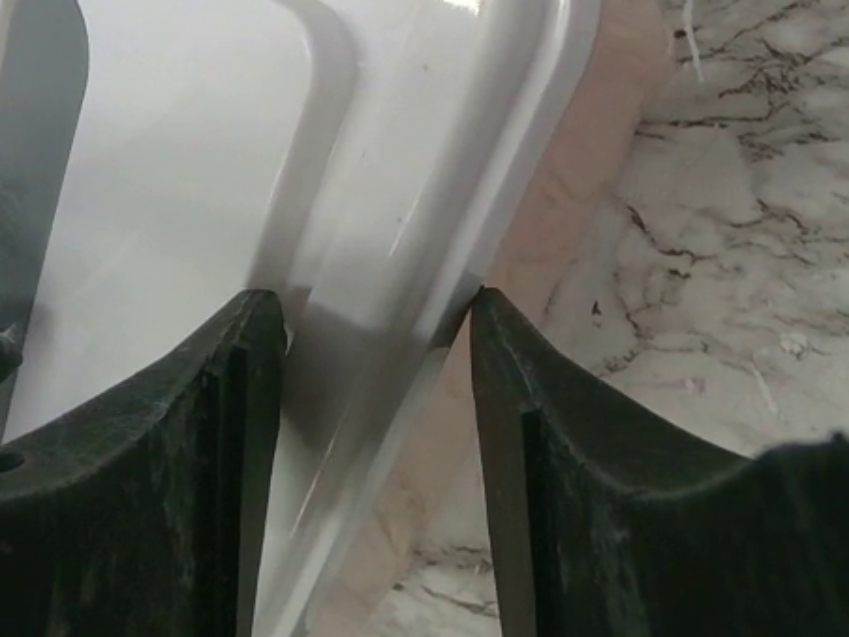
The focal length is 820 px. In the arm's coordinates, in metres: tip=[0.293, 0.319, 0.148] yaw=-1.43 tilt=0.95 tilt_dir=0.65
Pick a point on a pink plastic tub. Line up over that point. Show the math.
Pink plastic tub: pixel (560, 179)
Going straight down, the gripper lands at: (374, 305)
Offset right in the image: about -0.024 m (as if seen from straight overhead; perspective puts the point's pixel right of the landing spot)
Offset up in the image: about 0.017 m
Image right, in the arm's axes = (cos(yaw), sin(yaw)) = (cos(-1.43), sin(-1.43)) = (0.140, -0.990)
Image up, in the arm's axes = (-sin(yaw), cos(yaw)) = (0.990, 0.140)
Move = offset right * image right + offset up * image up = -0.024 * (0.140, -0.990) + 0.017 * (0.990, 0.140) = (0.013, 0.026) m
Goal = tip + move = (0.293, 0.319) + (0.013, 0.026) = (0.306, 0.345) m
Distance to move = sqrt(0.013^2 + 0.026^2) = 0.029 m
Lined up to begin with (within 0.02 m)? 0.029 >= 0.02, so no
